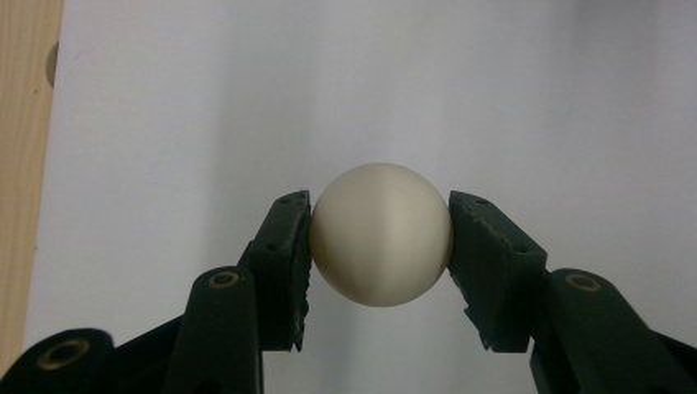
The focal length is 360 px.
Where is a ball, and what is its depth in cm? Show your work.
Position in the image: (380, 227)
Opposite edges: (380, 163), (380, 306)
Size in the image = 306 - 163 = 143 px
True size ≈ 3.4 cm
Depth = focal length × true size / size in the image = 360 × 3.4 / 143 = 8.6 cm
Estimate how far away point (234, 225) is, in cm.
24.0
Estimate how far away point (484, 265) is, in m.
0.071
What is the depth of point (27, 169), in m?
0.298
